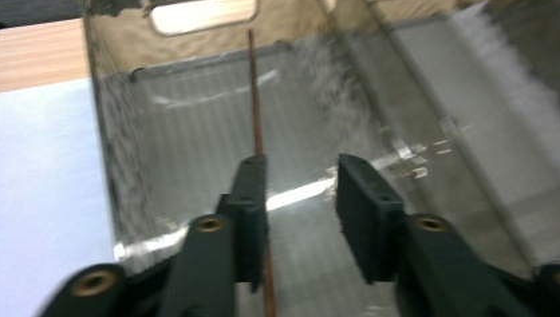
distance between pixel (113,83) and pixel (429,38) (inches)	12
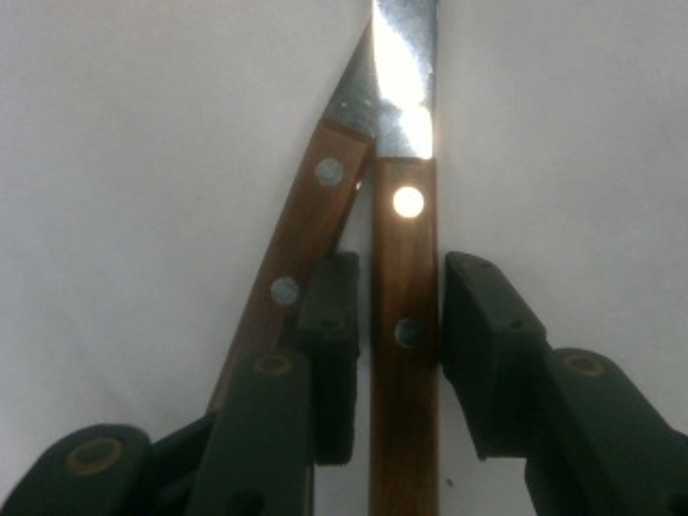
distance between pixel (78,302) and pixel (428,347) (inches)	3
